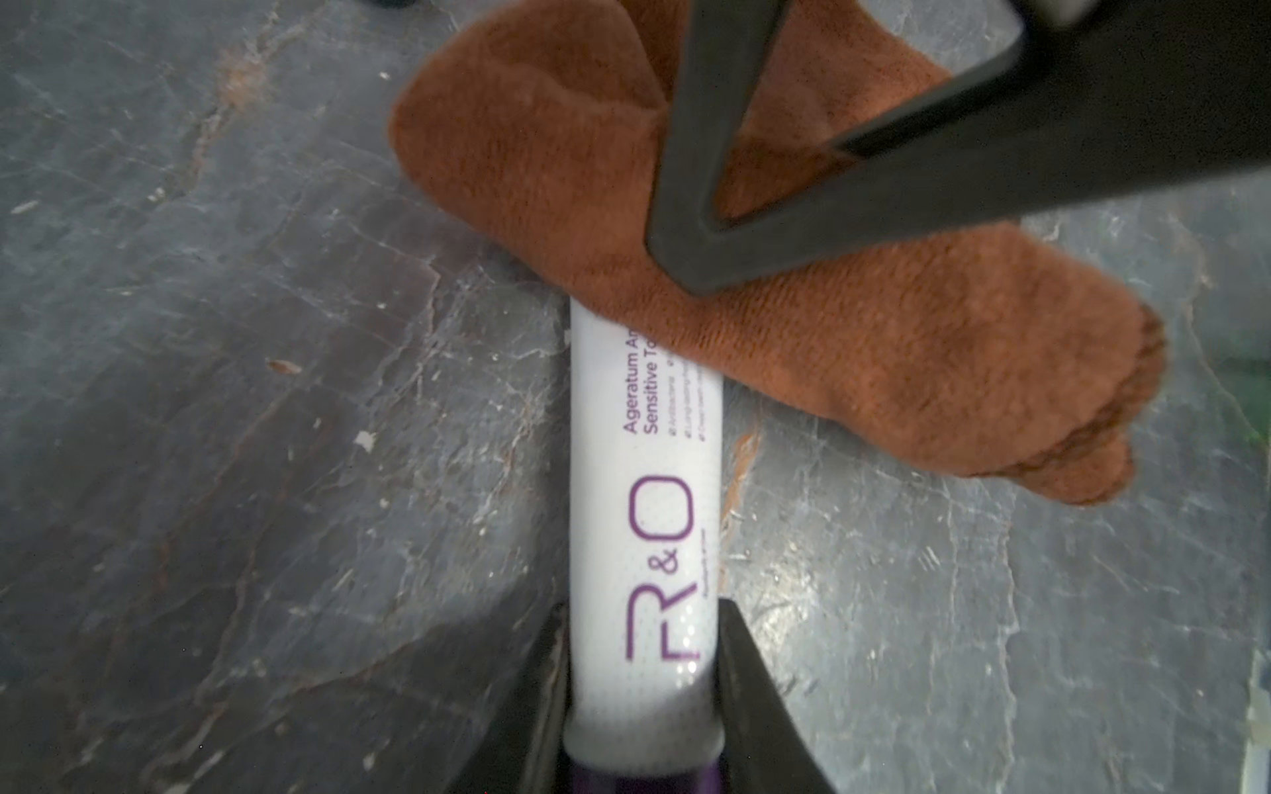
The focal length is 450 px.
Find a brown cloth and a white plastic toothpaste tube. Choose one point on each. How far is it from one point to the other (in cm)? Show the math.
Brown cloth: at (968, 345), depth ≈ 7.5 cm
White plastic toothpaste tube: at (646, 403), depth ≈ 8.9 cm
Difference in the image plane ≈ 5.5 cm
Depth difference = 8.9 − 7.5 = 1.4 cm
Total distance = √(difference in the image plane² + depth difference²) = √(5.5² + 1.4²) = 5.7 cm
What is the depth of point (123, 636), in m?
0.082
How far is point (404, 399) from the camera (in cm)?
10.4
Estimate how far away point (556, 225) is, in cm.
8.5
